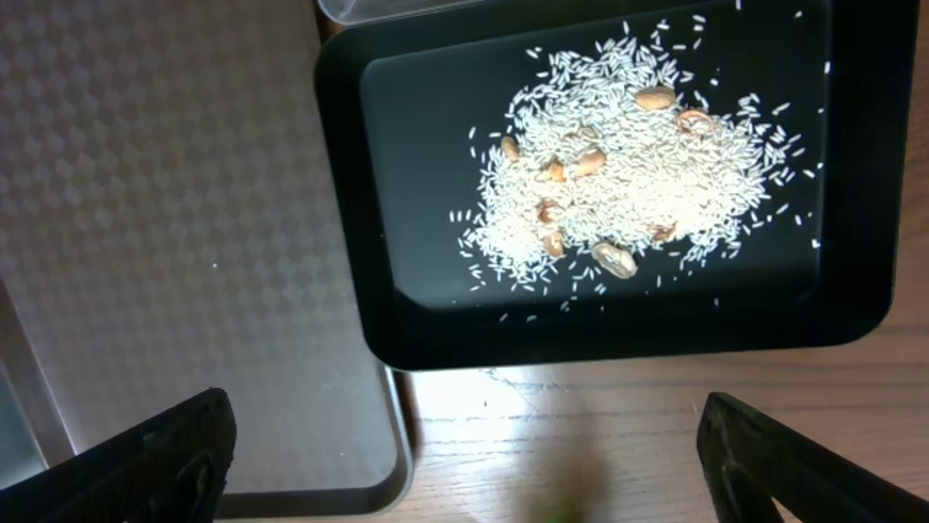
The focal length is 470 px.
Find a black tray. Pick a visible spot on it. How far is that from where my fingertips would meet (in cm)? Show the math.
Where the fingertips would meet: pixel (459, 432), depth ~ 9.5 cm
Black tray: pixel (421, 74), depth ~ 26.6 cm
Ahead = object depth - fingertip depth = 26.6 - 9.5 = 17.1 cm
Right of the fingertips ~ -2.2 cm
Down from the fingertips ~ -13.9 cm
Total distance = sqrt(ahead**2 + right**2 + down**2) = sqrt(17.1**2 + (-2.2)**2 + (-13.9)**2) = 22.1 cm
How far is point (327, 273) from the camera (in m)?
0.306
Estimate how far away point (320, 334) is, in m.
0.318
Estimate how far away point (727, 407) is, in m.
0.086
